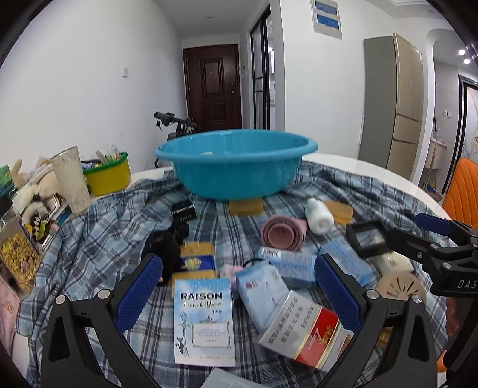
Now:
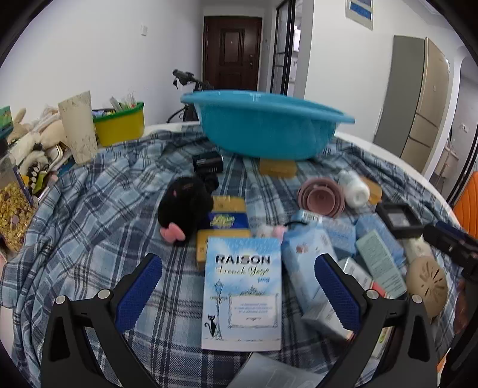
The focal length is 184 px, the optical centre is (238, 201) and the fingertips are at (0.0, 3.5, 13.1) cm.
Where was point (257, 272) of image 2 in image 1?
[212, 305]
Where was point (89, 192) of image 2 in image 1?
[86, 241]
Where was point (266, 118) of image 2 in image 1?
[230, 166]
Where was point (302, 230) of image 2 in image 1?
[253, 269]
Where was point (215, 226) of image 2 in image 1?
[185, 268]
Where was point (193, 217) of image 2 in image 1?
[166, 263]
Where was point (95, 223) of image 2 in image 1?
[93, 269]
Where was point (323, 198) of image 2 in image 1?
[285, 232]
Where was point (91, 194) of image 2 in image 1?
[88, 244]
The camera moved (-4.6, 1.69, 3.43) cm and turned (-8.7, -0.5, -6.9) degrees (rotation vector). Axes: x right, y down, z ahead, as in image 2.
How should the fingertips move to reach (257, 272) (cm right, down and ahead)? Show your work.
Same point in image 1: (212, 305)
Lens distortion: too large to triangulate
Depth by eye ≈ 12.4 cm
Right of the camera ≈ 1.3 cm
Down from the camera ≈ 5.1 cm
From the fingertips = (right, down, depth) - fingertips = (1.3, 5.1, 12.4) - (0.0, 3.5, 13.1) = (1.3, 1.6, -0.7) cm
Between the fingers? maybe
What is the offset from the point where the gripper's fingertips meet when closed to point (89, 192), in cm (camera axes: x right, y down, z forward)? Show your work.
Same point in image 1: (86, 241)
Lens distortion: too large to triangulate
Depth by eye ≈ 20.4 cm
Right of the camera ≈ -22.1 cm
Down from the camera ≈ -1.4 cm
From the fingertips = (right, down, depth) - fingertips = (-22.1, -1.4, 20.4) - (0.0, 3.5, 13.1) = (-22.1, -4.9, 7.3) cm
Between the fingers? no
